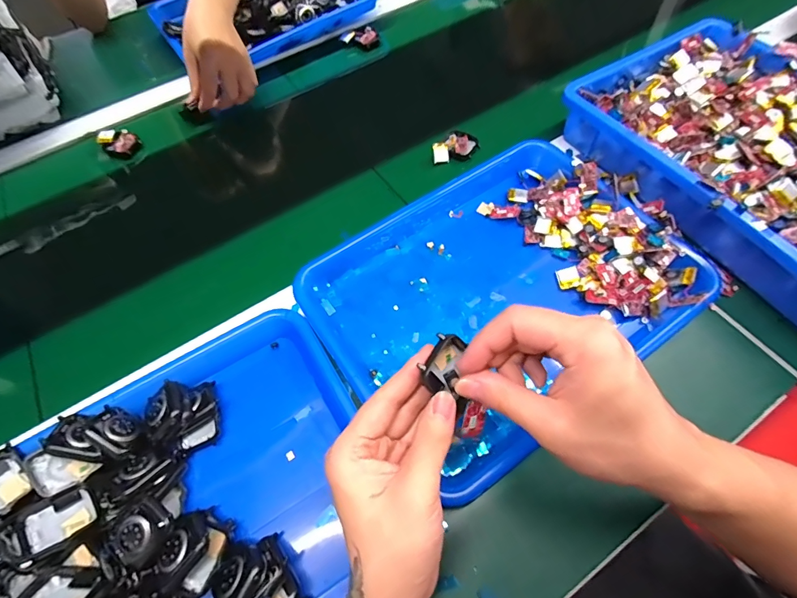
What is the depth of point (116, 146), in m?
0.529
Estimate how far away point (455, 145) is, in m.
0.492
